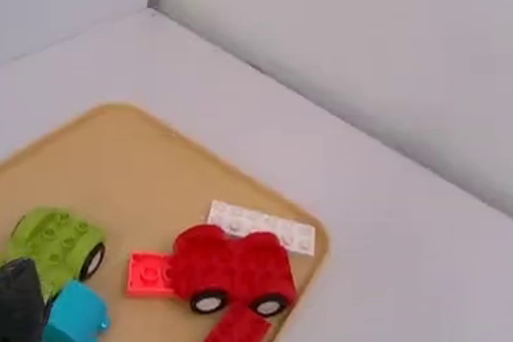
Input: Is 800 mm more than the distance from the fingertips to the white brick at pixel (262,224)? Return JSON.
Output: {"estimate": true}
